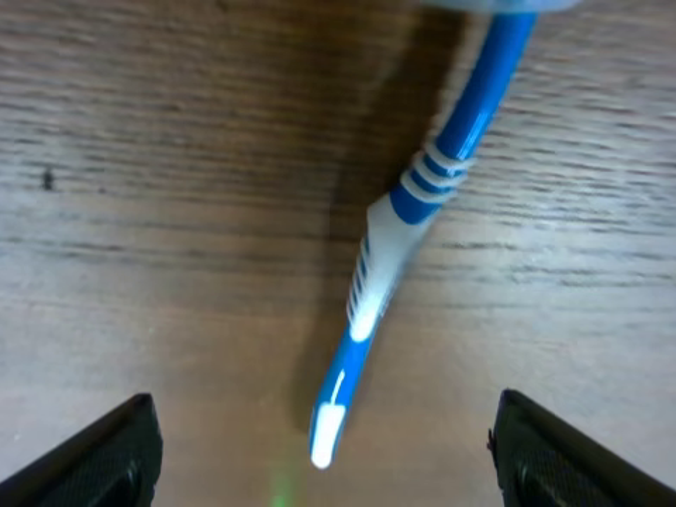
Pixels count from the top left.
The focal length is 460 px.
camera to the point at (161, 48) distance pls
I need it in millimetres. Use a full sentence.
The point at (161, 48) appears at a camera distance of 72 millimetres.

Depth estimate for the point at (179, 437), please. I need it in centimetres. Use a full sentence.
The z-distance from the camera to the point at (179, 437) is 16.5 centimetres.

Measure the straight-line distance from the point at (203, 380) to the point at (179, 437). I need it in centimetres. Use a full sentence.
The distance separating the point at (203, 380) and the point at (179, 437) is roughly 4.1 centimetres.

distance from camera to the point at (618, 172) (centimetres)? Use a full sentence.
The point at (618, 172) sits 9.3 centimetres from the camera.

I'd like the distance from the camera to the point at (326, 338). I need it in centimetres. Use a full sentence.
Measured from the camera, the point at (326, 338) is 12.6 centimetres away.

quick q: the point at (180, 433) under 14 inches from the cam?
yep

